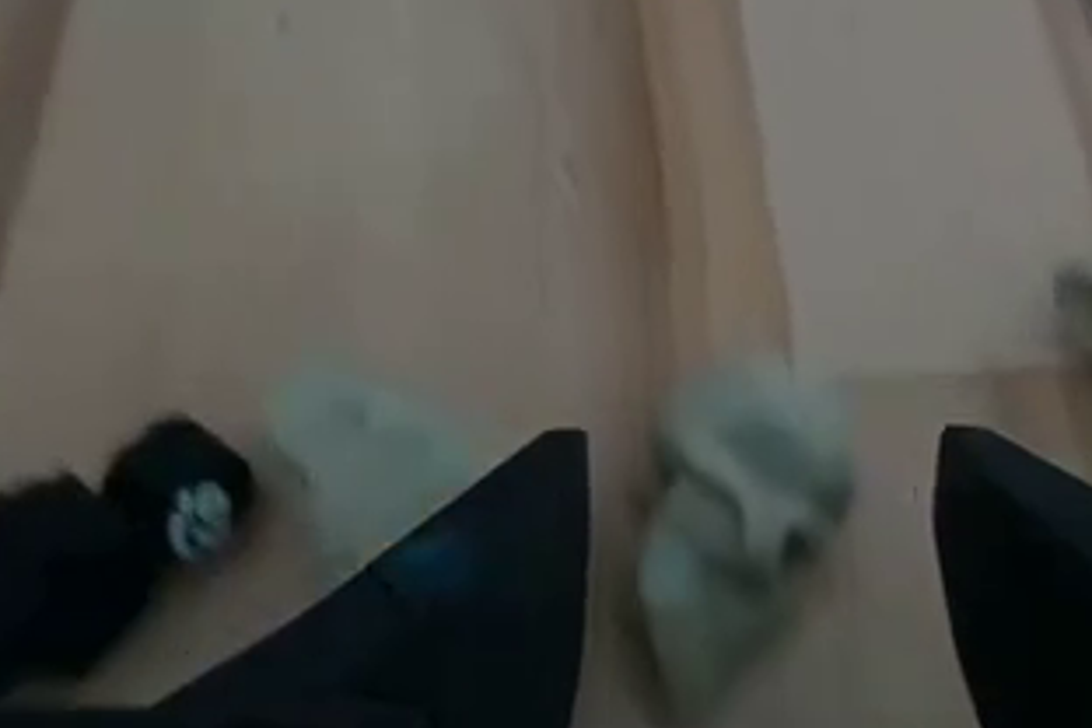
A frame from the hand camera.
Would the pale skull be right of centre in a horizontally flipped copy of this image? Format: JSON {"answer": "no"}
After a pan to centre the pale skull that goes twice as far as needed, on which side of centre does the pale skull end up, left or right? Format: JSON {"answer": "left"}
